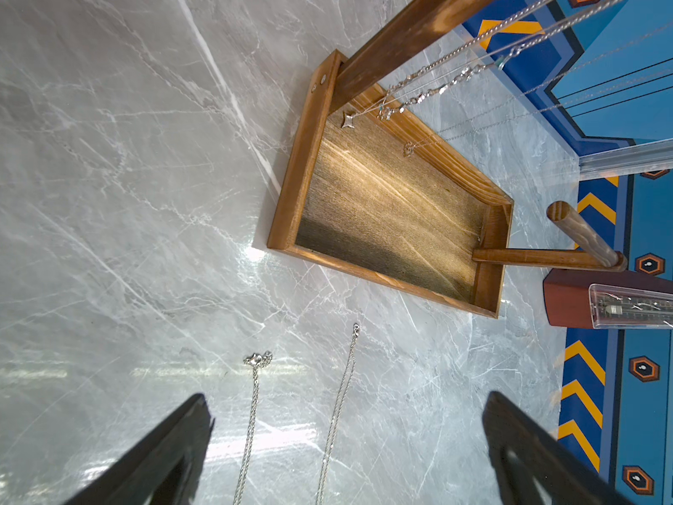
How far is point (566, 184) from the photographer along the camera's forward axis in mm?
566

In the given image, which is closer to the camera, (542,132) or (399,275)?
(399,275)

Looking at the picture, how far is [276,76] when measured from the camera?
0.739 feet

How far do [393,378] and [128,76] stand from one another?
1.058 feet

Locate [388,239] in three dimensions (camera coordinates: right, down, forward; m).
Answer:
(0.055, -0.013, 0.291)

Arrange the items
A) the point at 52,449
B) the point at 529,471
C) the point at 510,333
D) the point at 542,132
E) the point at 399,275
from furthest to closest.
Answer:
the point at 542,132 > the point at 510,333 > the point at 399,275 > the point at 52,449 > the point at 529,471

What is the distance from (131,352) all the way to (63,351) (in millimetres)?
31

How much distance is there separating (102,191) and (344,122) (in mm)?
185

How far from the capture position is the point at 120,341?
0.179 m

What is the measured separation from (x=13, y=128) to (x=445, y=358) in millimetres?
411

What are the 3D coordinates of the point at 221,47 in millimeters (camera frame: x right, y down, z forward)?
(-81, -137, 203)

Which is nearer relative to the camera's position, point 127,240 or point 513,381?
point 127,240

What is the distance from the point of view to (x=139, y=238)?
0.596 feet

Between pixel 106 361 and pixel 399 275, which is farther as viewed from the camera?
pixel 399 275

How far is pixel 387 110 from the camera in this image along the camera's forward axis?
0.258m

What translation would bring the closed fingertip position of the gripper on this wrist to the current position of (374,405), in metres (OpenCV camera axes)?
(0.036, 0.098, 0.196)

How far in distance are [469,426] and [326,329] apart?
285 mm

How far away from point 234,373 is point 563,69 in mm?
603

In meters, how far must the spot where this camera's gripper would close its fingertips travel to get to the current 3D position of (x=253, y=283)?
0.144

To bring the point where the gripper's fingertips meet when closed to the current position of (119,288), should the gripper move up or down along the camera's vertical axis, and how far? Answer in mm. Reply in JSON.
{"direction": "up", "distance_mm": 28}

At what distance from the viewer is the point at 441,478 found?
356 millimetres

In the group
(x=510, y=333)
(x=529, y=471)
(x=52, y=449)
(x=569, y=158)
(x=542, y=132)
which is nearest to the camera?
(x=529, y=471)

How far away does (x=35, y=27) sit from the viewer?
154mm

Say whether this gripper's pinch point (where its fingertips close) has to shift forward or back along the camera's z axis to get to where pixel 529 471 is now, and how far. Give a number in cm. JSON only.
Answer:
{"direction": "back", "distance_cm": 2.2}

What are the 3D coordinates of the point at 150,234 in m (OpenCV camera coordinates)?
(-0.118, -0.011, 0.185)

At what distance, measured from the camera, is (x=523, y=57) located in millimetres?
421

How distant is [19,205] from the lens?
0.154 metres
